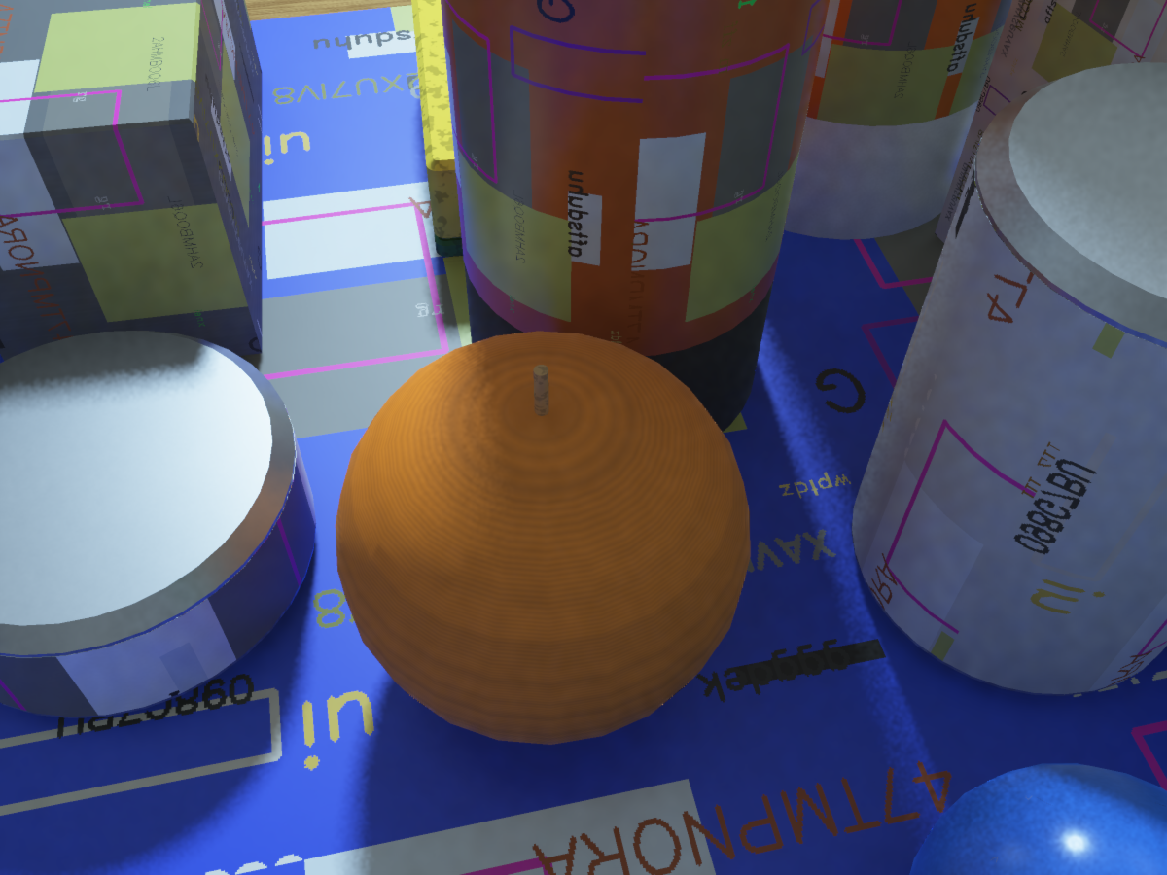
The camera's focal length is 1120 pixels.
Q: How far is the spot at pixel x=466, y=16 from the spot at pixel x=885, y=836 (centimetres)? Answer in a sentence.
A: The vector from the spot at pixel x=466, y=16 to the spot at pixel x=885, y=836 has a length of 17.6 centimeters.
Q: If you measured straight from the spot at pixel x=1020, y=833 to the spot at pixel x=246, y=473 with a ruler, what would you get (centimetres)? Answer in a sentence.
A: Measured point to point, the spot at pixel x=1020, y=833 and the spot at pixel x=246, y=473 are 15.8 centimeters apart.
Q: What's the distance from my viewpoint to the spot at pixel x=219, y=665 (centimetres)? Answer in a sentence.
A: The spot at pixel x=219, y=665 lies at roughly 23.4 centimeters from the camera.
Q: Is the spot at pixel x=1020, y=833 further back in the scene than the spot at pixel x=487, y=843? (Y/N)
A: N.
